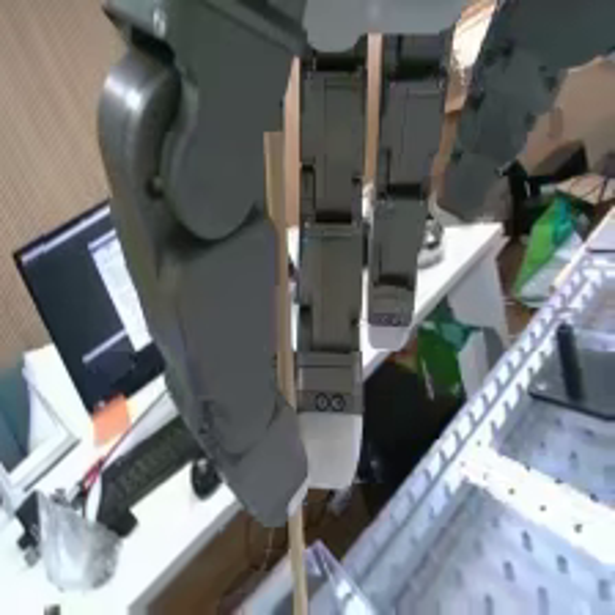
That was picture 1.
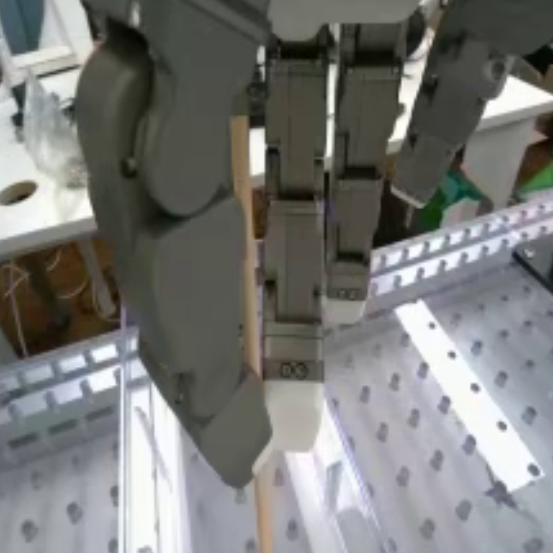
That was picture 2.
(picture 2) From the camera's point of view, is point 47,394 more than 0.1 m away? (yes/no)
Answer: Yes.
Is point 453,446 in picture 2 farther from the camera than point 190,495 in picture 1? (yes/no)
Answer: No.
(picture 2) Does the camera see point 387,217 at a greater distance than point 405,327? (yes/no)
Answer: Yes.
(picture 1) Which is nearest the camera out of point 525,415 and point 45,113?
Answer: Point 525,415.
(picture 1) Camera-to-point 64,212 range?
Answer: Roughly 2.21 m.
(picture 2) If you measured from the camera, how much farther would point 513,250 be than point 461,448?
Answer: Roughly 0.11 m.
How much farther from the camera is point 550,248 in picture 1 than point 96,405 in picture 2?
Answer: 1.57 m.
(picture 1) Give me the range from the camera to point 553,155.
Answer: Roughly 2.46 m.
